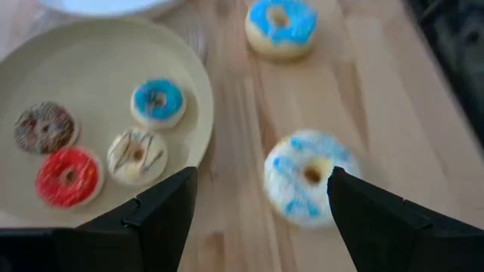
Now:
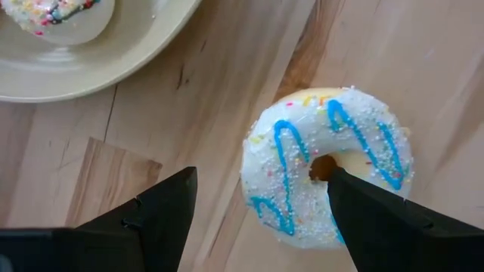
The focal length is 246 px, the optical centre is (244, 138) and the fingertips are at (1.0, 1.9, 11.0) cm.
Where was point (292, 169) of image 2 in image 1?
[294, 179]
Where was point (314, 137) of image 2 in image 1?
[294, 159]
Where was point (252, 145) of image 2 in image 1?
[268, 179]
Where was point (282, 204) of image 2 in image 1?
[302, 199]
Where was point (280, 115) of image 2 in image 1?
[273, 157]
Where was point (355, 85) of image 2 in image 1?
[297, 129]
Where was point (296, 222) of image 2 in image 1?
[315, 205]
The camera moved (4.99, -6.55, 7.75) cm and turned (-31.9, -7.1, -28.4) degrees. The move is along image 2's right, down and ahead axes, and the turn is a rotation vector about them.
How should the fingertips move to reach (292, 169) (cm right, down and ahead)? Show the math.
Match in image 1: (294, 179)
Lens distortion: small
Corrected for the turn = (294, 179) rotated by (31.9, 7.1, 28.4) degrees = (336, 71)
Disparity in y = 71 - 169 = -98 px
Pixels from centre = 71 - 138 = -67 px
Depth = (focal length × move down - pixels from centre × move ahead) / disparity = (246 × (-6.55) - (-67) × 7.75) / (-98) = (-1611.3 - (-519.25)) / (-98) = -1092.05 / (-98) = 11.1 cm
Right of the camera = (x - centre x) × depth / focal length = (292 - 244) × 11.1 / 246 = 2.2 cm
Down from the camera = (y - centre y) × depth / focal length = (169 - 138) × 11.1 / 246 = 1.4 cm
From the fingertips = (right, down, depth) - fingertips = (2.2, 1.4, 11.1) - (1.0, 1.9, 11.0) = (1.2, -0.5, 0.1) cm
Between the fingers? yes
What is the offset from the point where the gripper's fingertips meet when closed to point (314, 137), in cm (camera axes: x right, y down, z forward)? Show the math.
Match in image 1: (294, 159)
Lens distortion: small
Corrected for the turn = (294, 159) rotated by (31.9, 7.1, 28.4) degrees = (350, 51)
Disparity in y = 51 - 137 = -86 px
Pixels from centre = 51 - 138 = -87 px
Depth = (focal length × move down - pixels from centre × move ahead) / disparity = (246 × (-6.55) - (-87) × 7.75) / (-86) = (-1611.3 - (-674.25)) / (-86) = -937.05 / (-86) = 10.9 cm
Right of the camera = (x - centre x) × depth / focal length = (314 - 244) × 10.9 / 246 = 3.1 cm
Down from the camera = (y - centre y) × depth / focal length = (137 - 138) × 10.9 / 246 = 0.0 cm
From the fingertips = (right, down, depth) - fingertips = (3.1, 0.0, 10.9) - (1.0, 1.9, 11.0) = (2.1, -1.9, -0.1) cm
Between the fingers? no
